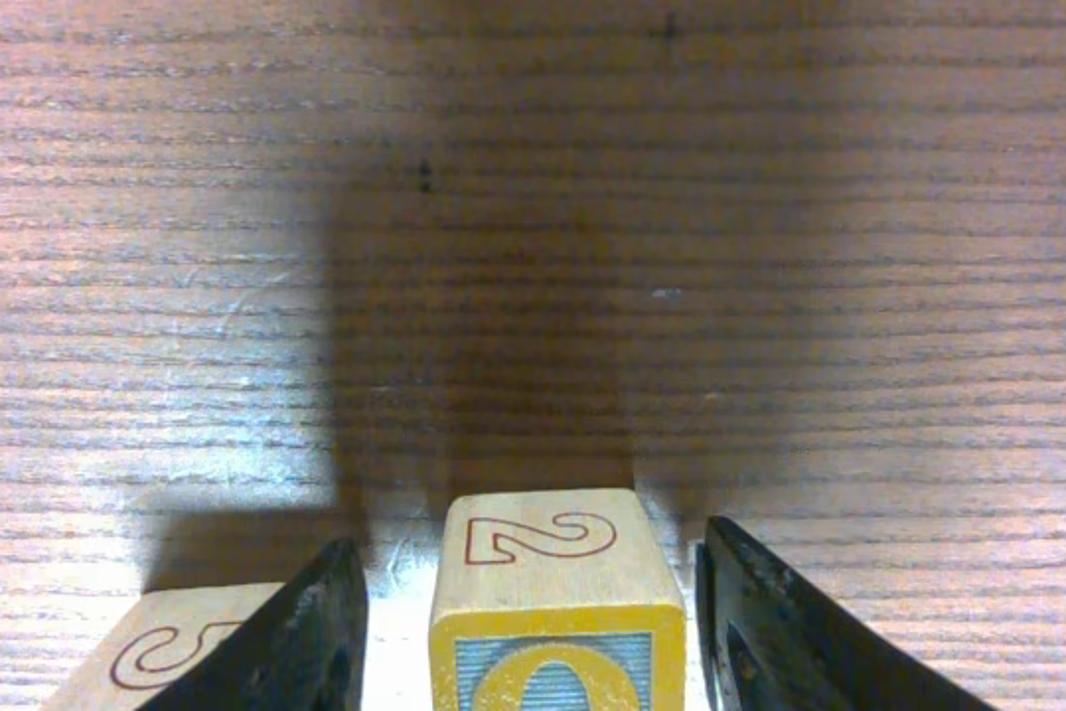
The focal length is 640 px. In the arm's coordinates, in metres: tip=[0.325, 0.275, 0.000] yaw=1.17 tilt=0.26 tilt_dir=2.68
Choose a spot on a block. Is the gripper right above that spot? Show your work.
Block: pixel (559, 603)
Where the gripper would land: (515, 588)
Offset right in the image ≈ 0.005 m
Offset up in the image ≈ 0.009 m, ignoring height (the point only appears below the landing spot because of the viewpoint)
Image right, in the arm's axes = (cos(yaw), sin(yaw)) = (cos(1.17), sin(1.17)) = (0.390, 0.921)
Image up, in the arm's axes = (-sin(yaw), cos(yaw)) = (-0.921, 0.390)
Move = offset right * image right + offset up * image up = 0.005 * (0.390, 0.921) + 0.009 * (-0.921, 0.390) = (-0.006, 0.008) m
Target = tip + move = (0.325, 0.275) + (-0.006, 0.008) = (0.319, 0.283) m
Length of the move = sqrt((-0.006)^2 + 0.008^2) = 0.010 m
Lined up (within 0.02 m)? 0.010 < 0.02, so yes
